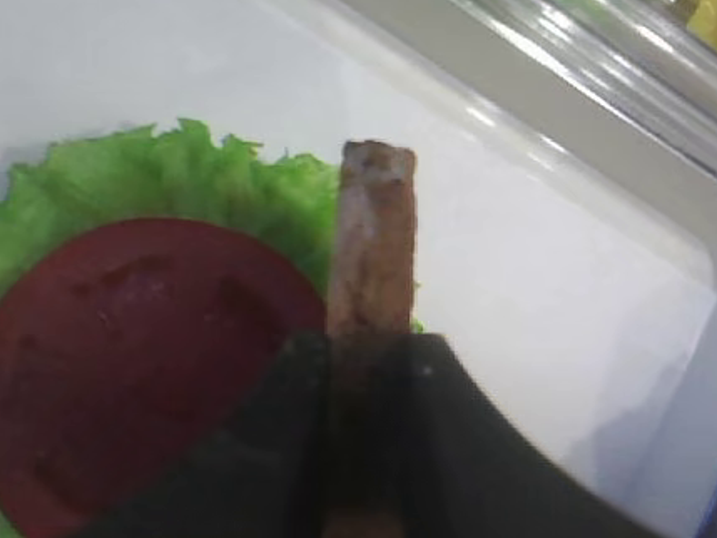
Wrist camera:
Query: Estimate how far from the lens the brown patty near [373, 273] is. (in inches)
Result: Approximately 4.9 inches.
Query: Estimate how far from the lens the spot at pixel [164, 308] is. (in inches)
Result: Approximately 7.5 inches.
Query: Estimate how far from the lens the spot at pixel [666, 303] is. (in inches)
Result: Approximately 10.5 inches.
